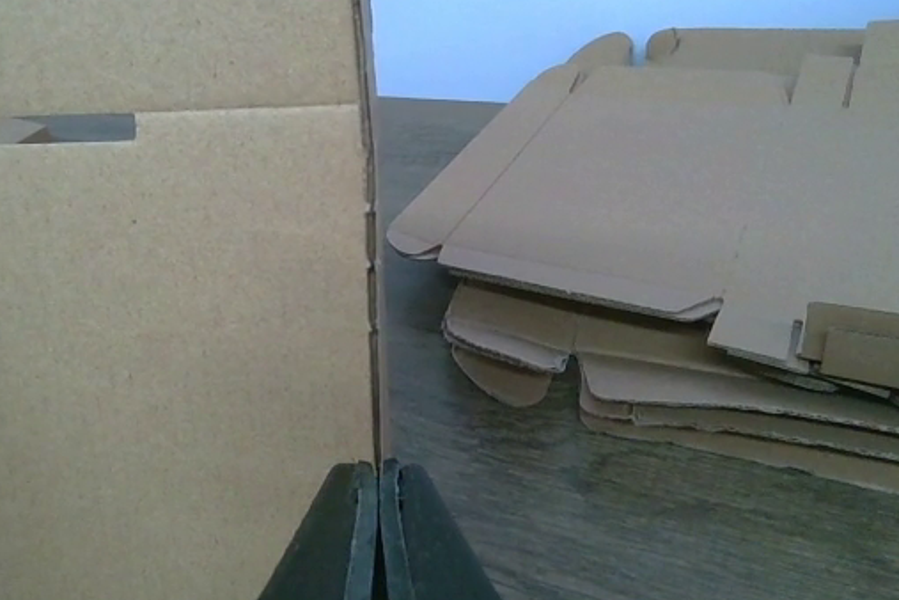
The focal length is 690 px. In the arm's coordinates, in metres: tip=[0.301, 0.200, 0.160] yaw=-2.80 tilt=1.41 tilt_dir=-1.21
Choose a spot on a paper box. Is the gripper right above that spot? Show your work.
Paper box: at (89, 359)
Spot straight below the gripper: (375, 507)
Offset right in the image ≈ -0.053 m
Offset up in the image ≈ 0.034 m
Image right, in the arm's axes = (cos(yaw), sin(yaw)) = (cos(-2.80), sin(-2.80)) = (-0.942, -0.335)
Image up, in the arm's axes = (-sin(yaw), cos(yaw)) = (0.335, -0.942)
Move = offset right × image right + offset up × image up = -0.053 × (-0.942, -0.335) + 0.034 × (0.335, -0.942) = (0.061, -0.014) m
Goal = tip + move = (0.301, 0.200) + (0.061, -0.014) = (0.362, 0.186) m
Length of the move = √(0.061² + (-0.014)²) = 0.063 m
Lined up (within 0.02 m)? 0.063 ≥ 0.02, so no
